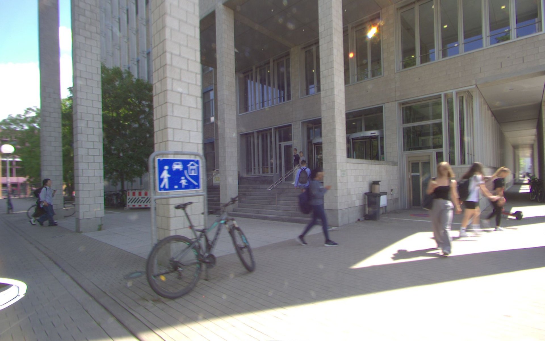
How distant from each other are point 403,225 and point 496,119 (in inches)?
559

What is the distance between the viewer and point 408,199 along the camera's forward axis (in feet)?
41.5

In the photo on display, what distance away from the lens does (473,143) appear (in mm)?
12540

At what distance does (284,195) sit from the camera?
12017mm

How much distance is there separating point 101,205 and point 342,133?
7786mm

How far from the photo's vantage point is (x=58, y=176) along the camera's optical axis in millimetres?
12146

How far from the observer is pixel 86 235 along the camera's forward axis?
7.73 meters

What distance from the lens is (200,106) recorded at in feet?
16.3

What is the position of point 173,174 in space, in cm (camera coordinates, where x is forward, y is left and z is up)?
(366, 131, 1)

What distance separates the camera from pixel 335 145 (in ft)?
28.0

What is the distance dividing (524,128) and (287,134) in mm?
18170

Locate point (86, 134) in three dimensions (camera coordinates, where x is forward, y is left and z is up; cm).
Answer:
(830, 556, 119)

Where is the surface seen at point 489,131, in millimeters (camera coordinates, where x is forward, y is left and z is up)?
(14577, -11352, 2210)

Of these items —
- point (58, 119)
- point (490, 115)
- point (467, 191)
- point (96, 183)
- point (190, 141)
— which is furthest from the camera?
point (490, 115)

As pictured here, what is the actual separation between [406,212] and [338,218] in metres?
4.50

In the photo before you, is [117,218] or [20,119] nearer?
[117,218]

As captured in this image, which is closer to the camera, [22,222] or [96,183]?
[96,183]

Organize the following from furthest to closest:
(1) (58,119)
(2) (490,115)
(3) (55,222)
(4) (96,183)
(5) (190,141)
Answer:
1. (2) (490,115)
2. (1) (58,119)
3. (3) (55,222)
4. (4) (96,183)
5. (5) (190,141)

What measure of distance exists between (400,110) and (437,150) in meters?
2.38

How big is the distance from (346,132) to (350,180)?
151cm

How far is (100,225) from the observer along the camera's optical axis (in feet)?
28.0

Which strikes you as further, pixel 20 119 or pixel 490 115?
pixel 20 119

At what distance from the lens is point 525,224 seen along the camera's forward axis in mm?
8265
